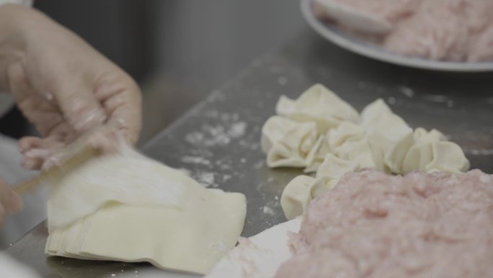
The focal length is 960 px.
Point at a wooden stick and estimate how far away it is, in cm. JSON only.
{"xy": [58, 169], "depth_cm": 51.2}
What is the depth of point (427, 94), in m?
0.639
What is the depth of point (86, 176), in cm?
51.4
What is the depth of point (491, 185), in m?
0.472
